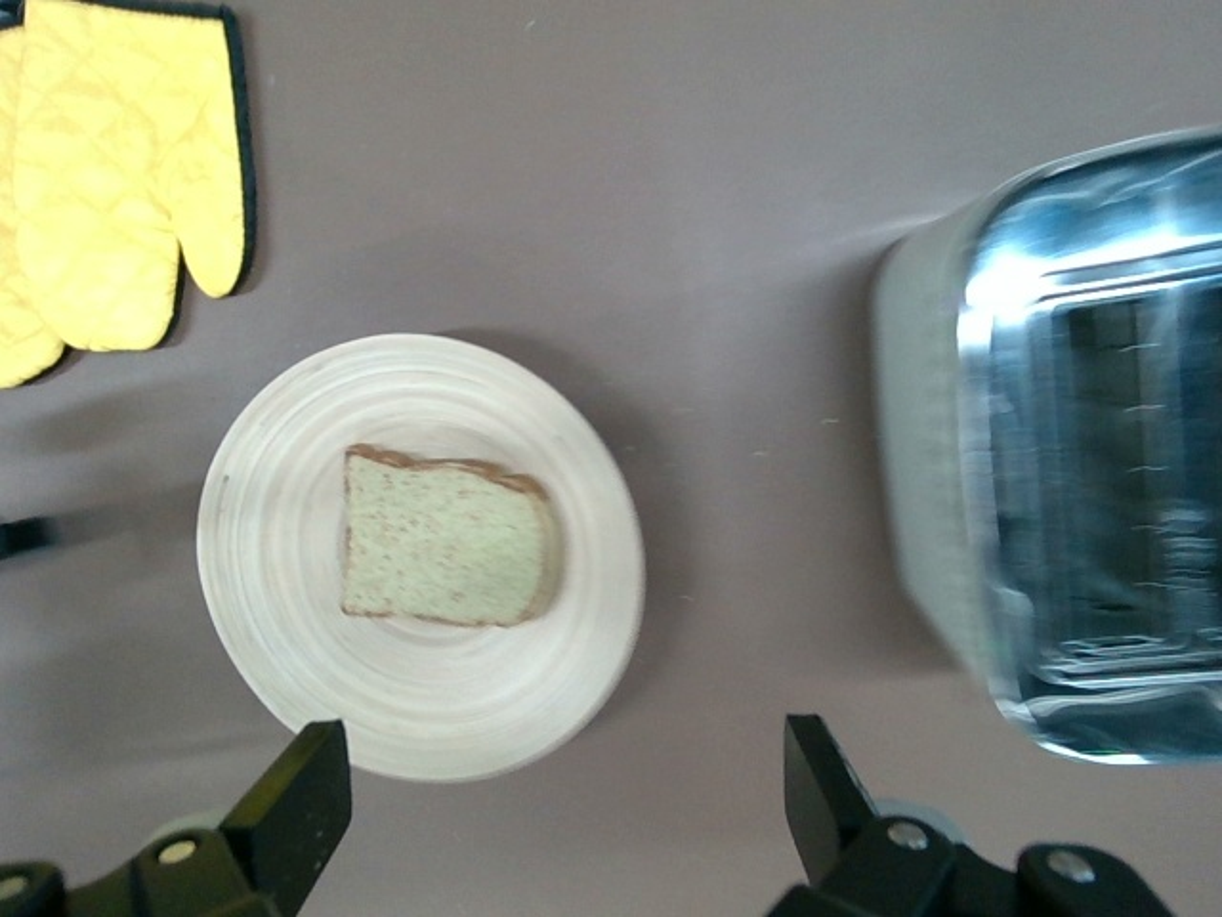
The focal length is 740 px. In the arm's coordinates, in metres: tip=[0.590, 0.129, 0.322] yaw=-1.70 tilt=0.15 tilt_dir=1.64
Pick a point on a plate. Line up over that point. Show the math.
Plate: at (440, 702)
Going straight down, the gripper lands at: (670, 478)
Error right in the picture ≈ -0.162 m
Error up in the picture ≈ -0.159 m
Picture right, in the arm's axes = (cos(yaw), sin(yaw)) = (cos(-1.70), sin(-1.70)) = (-0.129, -0.992)
Picture up, in the arm's axes = (-sin(yaw), cos(yaw)) = (0.992, -0.129)
Move = error right · picture right + error up · picture up = -0.162 · (-0.129, -0.992) + (-0.159) · (0.992, -0.129) = (-0.137, 0.181) m
Goal = tip + move = (0.590, 0.129) + (-0.137, 0.181) = (0.453, 0.310) m
Distance to move = √((-0.137)² + 0.181²) = 0.227 m
Already lined up (within 0.02 m)? 0.227 ≥ 0.02, so no
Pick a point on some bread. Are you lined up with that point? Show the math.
Bread: at (451, 543)
Going straight down, the gripper lands at: (670, 478)
Error right in the picture ≈ -0.144 m
Error up in the picture ≈ -0.041 m
Picture right, in the arm's axes = (cos(yaw), sin(yaw)) = (cos(-1.70), sin(-1.70)) = (-0.129, -0.992)
Picture up, in the arm's axes = (-sin(yaw), cos(yaw)) = (0.992, -0.129)
Move = error right · picture right + error up · picture up = -0.144 · (-0.129, -0.992) + (-0.041) · (0.992, -0.129) = (-0.022, 0.148) m
Goal = tip + move = (0.590, 0.129) + (-0.022, 0.148) = (0.568, 0.277) m
Distance to move = √((-0.022)² + 0.148²) = 0.150 m
Lined up (within 0.02 m)? 0.150 ≥ 0.02, so no
